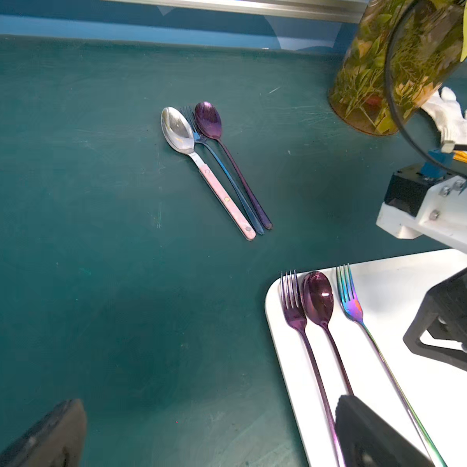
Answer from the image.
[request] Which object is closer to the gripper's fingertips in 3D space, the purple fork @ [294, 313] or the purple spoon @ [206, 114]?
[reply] purple fork
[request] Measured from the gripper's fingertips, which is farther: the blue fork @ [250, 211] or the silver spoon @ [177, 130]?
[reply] silver spoon
